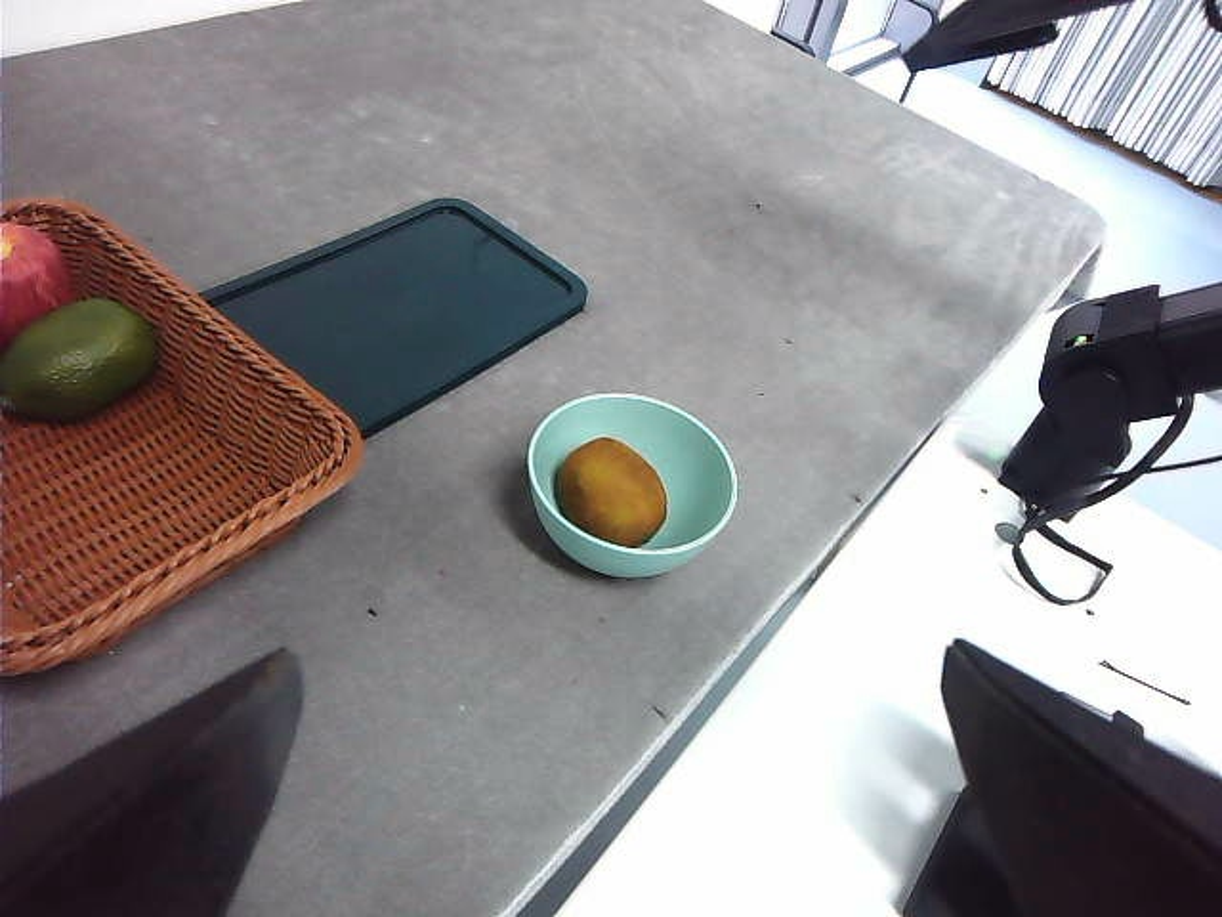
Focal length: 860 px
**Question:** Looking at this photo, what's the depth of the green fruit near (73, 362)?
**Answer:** 454mm

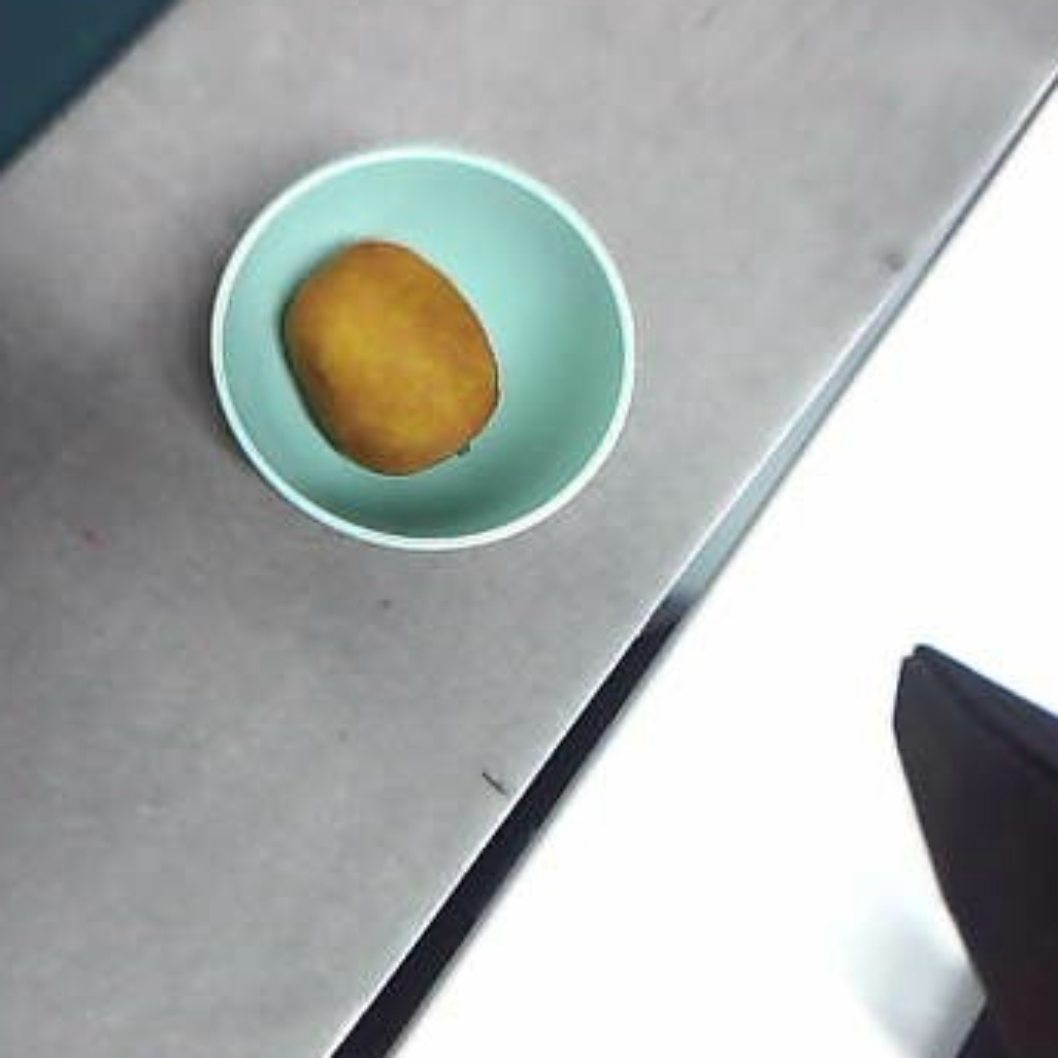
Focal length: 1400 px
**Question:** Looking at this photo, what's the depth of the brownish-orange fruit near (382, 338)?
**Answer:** 406mm

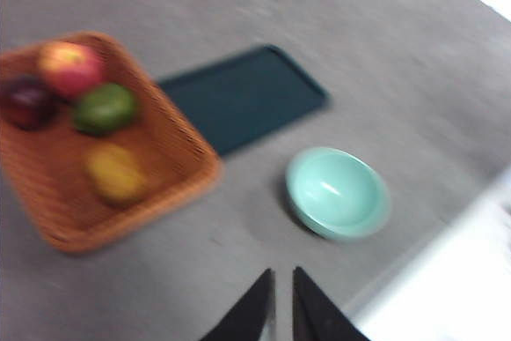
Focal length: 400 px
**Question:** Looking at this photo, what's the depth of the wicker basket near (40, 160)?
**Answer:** 482mm

